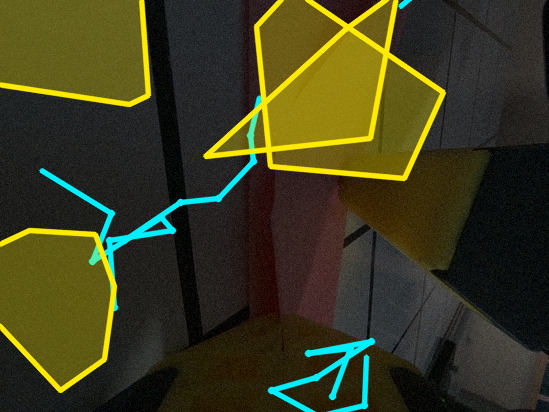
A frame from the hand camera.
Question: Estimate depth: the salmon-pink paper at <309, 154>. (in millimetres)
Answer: 96 millimetres

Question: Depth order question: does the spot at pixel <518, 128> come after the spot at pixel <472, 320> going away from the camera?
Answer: no

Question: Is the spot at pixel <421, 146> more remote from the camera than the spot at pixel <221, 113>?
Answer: yes

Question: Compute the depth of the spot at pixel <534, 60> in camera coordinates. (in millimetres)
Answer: 447 millimetres

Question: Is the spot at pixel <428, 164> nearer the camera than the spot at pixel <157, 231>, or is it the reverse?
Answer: the spot at pixel <157, 231>

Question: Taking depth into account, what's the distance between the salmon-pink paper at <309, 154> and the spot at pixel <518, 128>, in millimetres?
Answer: 516 millimetres

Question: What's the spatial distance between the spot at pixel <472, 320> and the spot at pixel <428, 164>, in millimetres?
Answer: 626 millimetres

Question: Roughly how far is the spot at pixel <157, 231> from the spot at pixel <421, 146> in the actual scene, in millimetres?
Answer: 165 millimetres

